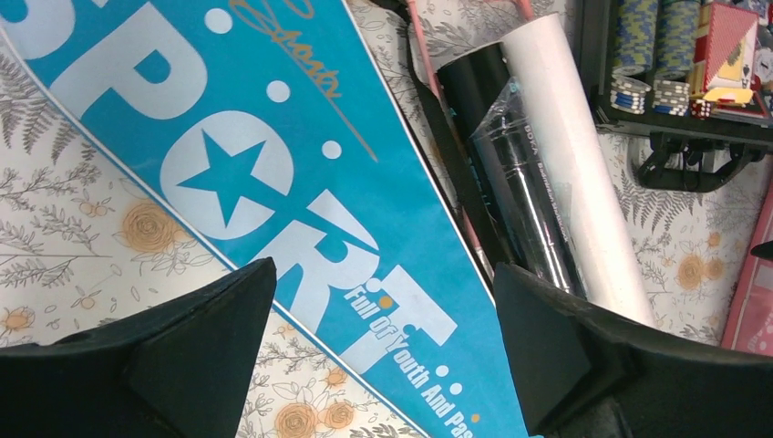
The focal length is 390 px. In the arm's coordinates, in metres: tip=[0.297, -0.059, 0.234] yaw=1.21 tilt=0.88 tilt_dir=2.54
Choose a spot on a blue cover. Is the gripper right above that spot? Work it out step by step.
Blue cover: pixel (223, 93)
Where the gripper would land: (321, 239)
Gap right in the image ≈ -0.076 m
Gap up in the image ≈ 0.117 m
Image right, in the arm's axes = (cos(yaw), sin(yaw)) = (cos(1.21), sin(1.21)) = (0.353, 0.936)
Image up, in the arm's axes = (-sin(yaw), cos(yaw)) = (-0.936, 0.353)
Move = gap right × image right + gap up × image up = -0.076 × (0.353, 0.936) + 0.117 × (-0.936, 0.353) = (-0.136, -0.030) m
New position = tip + move = (0.297, -0.059) + (-0.136, -0.030) = (0.161, -0.089) m
Distance to move = √((-0.136)² + (-0.030)²) = 0.139 m
Lined up (within 0.02 m)? 0.139 ≥ 0.02, so no
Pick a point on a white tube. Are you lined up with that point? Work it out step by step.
White tube: pixel (535, 47)
Where the gripper would land: (321, 239)
Gap right in the image ≈ 0.186 m
Gap up in the image ≈ 0.171 m
Image right, in the arm's axes = (cos(yaw), sin(yaw)) = (cos(1.21), sin(1.21)) = (0.353, 0.936)
Image up, in the arm's axes = (-sin(yaw), cos(yaw)) = (-0.936, 0.353)
Move = gap right × image right + gap up × image up = 0.186 × (0.353, 0.936) + 0.171 × (-0.936, 0.353) = (-0.094, 0.234) m
New position = tip + move = (0.297, -0.059) + (-0.094, 0.234) = (0.203, 0.175) m
Distance to move = √((-0.094)² + 0.234²) = 0.252 m
Lined up (within 0.02 m)? 0.252 ≥ 0.02, so no
